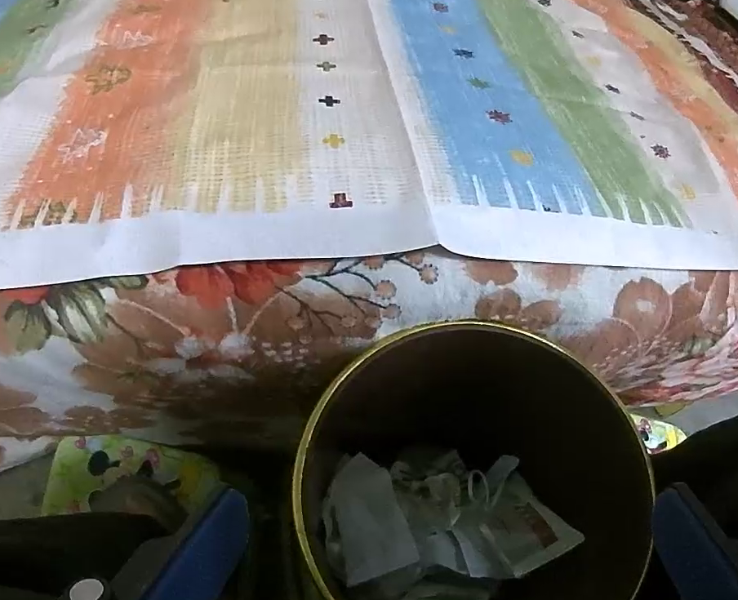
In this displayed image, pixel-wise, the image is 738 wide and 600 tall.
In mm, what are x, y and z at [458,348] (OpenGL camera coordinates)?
(64, -35, -358)

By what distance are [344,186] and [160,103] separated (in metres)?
0.173

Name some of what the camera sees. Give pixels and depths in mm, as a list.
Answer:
- trash (442, 540): 405 mm
- bin (634, 467): 310 mm
- bed (312, 83): 382 mm

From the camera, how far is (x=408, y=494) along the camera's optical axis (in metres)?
0.411

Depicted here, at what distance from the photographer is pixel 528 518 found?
36.9 cm

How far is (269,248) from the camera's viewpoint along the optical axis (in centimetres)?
28.7

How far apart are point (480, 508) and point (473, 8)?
0.565 meters

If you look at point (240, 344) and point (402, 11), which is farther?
point (402, 11)

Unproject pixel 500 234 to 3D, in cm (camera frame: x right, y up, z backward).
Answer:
(8.4, 4.4, -31.8)

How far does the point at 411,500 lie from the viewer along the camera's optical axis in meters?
0.409

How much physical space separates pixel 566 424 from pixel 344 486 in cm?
18.8

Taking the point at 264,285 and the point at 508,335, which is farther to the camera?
the point at 508,335

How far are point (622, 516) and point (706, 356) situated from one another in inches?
9.26

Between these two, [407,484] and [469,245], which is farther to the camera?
[407,484]

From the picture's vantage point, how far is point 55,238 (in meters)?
0.269

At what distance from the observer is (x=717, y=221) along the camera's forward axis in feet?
1.275

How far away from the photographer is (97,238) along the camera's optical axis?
27.4cm

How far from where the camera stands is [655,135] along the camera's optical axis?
452mm
